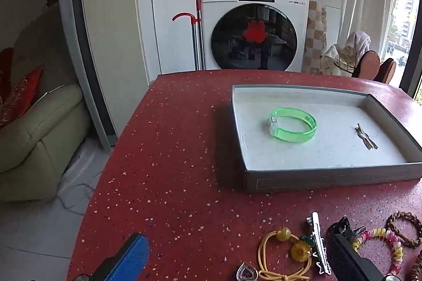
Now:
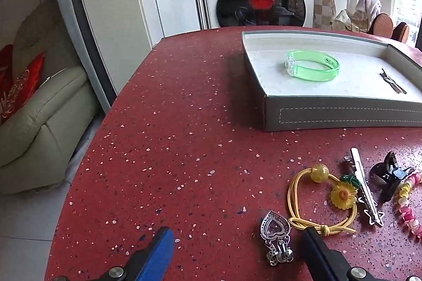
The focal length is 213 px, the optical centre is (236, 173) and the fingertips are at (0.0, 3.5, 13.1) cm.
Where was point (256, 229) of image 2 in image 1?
[233, 274]
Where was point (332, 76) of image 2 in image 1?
[309, 137]
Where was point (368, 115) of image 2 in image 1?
[334, 179]
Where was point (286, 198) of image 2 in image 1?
[257, 253]
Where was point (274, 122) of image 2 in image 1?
[252, 188]
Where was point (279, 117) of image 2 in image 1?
[256, 184]
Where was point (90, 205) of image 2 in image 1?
[101, 245]
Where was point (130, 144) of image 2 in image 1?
[133, 194]
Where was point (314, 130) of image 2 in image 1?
[285, 193]
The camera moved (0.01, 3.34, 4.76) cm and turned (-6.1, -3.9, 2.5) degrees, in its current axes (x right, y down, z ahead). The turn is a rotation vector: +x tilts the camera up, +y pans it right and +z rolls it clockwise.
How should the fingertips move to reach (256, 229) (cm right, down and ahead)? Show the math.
Same point in image 1: (233, 274)
Lens distortion: too large to triangulate
Depth ≈ 13.1 cm
Right of the camera = (x − centre x) × depth ÷ focal length = (256 − 236) × 13.1 ÷ 213 = 1.2 cm
Down from the camera = (y − centre y) × depth ÷ focal length = (229 − 173) × 13.1 ÷ 213 = 3.4 cm
From the fingertips = (right, down, depth) − fingertips = (1.2, 3.4, 13.1) − (0.0, 3.5, 13.1) = (1.2, -0.1, 0.0) cm
Is that point where the fingertips would close? yes
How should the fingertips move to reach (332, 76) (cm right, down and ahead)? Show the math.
Same point in image 1: (309, 137)
Lens distortion: too large to triangulate
Depth ≈ 22.4 cm
Right of the camera ≈ 11.8 cm
Down from the camera ≈ -12.0 cm
From the fingertips = (right, down, depth) − fingertips = (11.8, -12.0, 22.4) − (0.0, 3.5, 13.1) = (11.8, -15.5, 9.3) cm
Is that point where the fingertips would close? no
